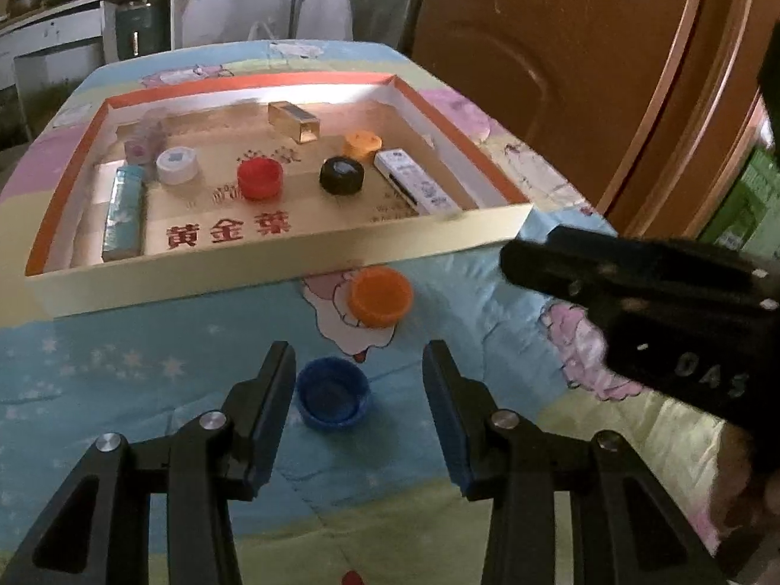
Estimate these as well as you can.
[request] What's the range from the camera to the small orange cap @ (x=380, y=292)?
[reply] Around 17.9 cm
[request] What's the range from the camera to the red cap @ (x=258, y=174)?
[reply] Around 22.1 cm
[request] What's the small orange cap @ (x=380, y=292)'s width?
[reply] Around 3.1 cm
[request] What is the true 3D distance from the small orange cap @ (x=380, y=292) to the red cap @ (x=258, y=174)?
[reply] Around 11.1 cm
